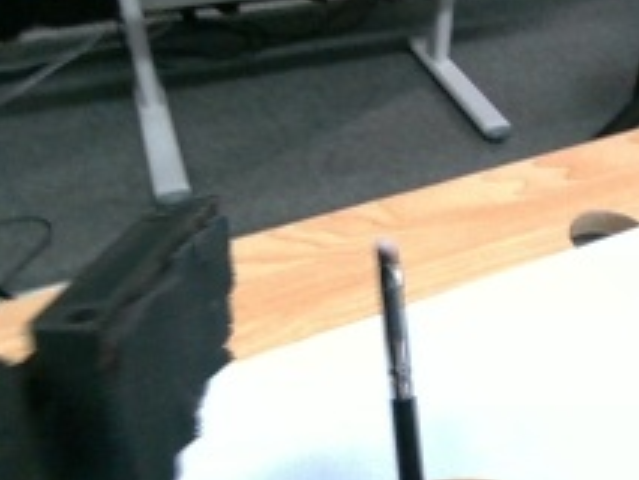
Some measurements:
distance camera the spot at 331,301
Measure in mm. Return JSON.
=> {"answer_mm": 323}
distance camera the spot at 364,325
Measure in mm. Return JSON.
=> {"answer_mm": 295}
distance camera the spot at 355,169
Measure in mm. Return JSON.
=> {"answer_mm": 1420}
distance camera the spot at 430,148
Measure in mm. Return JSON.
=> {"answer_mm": 1471}
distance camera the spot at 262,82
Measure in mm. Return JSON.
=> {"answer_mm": 1721}
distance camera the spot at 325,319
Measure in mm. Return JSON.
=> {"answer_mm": 311}
